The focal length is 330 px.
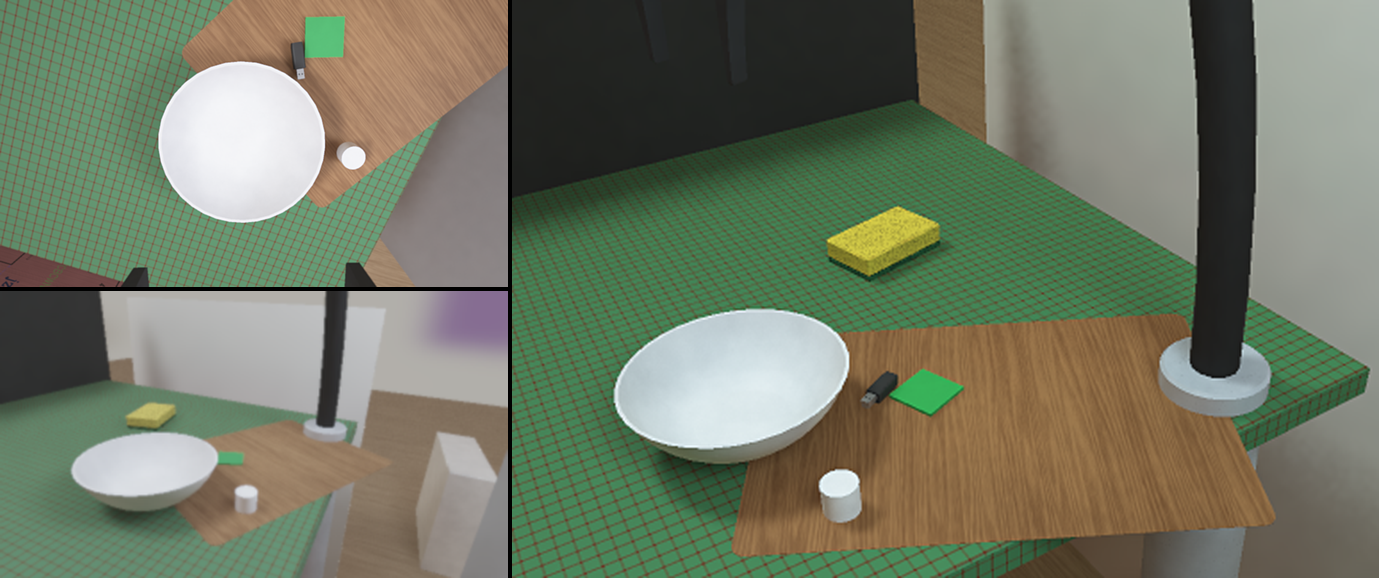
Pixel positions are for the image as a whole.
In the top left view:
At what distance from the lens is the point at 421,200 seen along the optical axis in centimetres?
89.9

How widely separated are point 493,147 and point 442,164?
0.500 feet

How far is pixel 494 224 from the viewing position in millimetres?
656

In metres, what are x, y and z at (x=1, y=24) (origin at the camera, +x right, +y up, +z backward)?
(-0.291, 0.138, -0.382)

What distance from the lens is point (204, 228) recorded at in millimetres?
451

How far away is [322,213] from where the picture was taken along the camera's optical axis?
1.468 ft

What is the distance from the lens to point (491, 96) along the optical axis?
781 millimetres

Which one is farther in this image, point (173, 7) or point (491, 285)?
point (491, 285)

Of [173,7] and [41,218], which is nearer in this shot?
[173,7]

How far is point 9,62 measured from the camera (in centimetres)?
39.3

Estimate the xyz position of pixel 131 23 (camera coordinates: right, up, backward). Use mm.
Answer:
(-142, 139, -384)

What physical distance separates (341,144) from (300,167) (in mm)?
65

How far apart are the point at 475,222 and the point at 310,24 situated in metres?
0.597

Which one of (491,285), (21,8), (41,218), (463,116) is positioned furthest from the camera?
(463,116)

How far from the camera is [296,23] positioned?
387 mm

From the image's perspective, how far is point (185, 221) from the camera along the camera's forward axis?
0.447 m

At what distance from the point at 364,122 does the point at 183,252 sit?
0.298 metres
